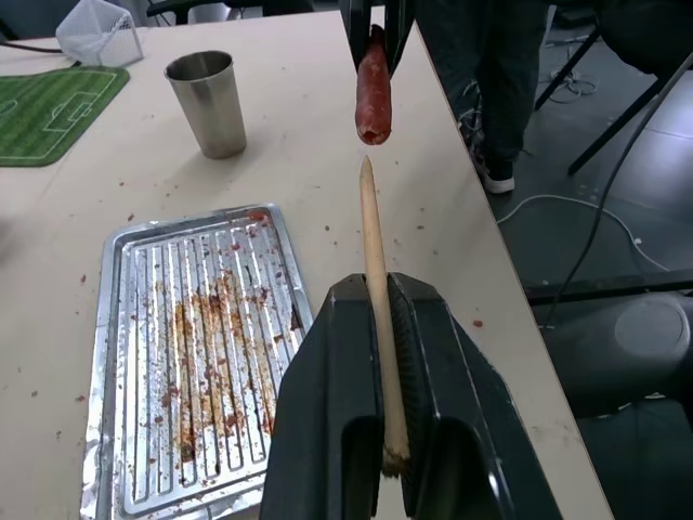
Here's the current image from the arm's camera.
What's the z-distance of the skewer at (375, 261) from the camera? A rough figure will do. In camera coordinates, the skewer at (375, 261) has a depth of 10 centimetres.
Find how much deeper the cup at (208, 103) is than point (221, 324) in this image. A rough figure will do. Along the optical axis, the cup at (208, 103) is offset behind point (221, 324) by 9 centimetres.
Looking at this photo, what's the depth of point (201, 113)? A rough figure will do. From where the picture was taken, point (201, 113) is about 39 centimetres away.
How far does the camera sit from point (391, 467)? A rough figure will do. Along the camera's viewing axis, point (391, 467) is 7 centimetres out.
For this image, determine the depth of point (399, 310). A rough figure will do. The distance from the camera to point (399, 310) comes out to 8 centimetres.
